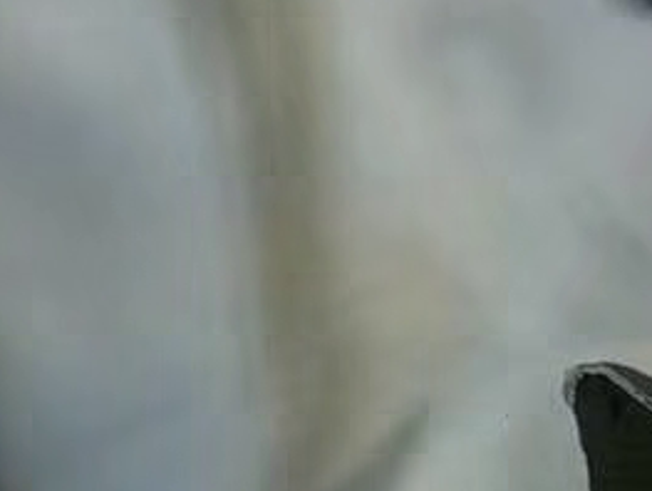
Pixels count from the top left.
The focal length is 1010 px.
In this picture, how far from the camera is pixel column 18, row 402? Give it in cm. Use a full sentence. Pixel column 18, row 402 has a depth from the camera of 8.8 cm.
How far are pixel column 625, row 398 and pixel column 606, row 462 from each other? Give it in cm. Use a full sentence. The distance from pixel column 625, row 398 to pixel column 606, row 462 is 1.1 cm.
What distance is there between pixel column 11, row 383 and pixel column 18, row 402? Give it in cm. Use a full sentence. Pixel column 11, row 383 and pixel column 18, row 402 are 0.2 cm apart.
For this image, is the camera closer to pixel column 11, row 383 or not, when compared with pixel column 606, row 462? Yes.
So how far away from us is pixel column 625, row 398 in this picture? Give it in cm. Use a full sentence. Pixel column 625, row 398 is at a depth of 10.2 cm.
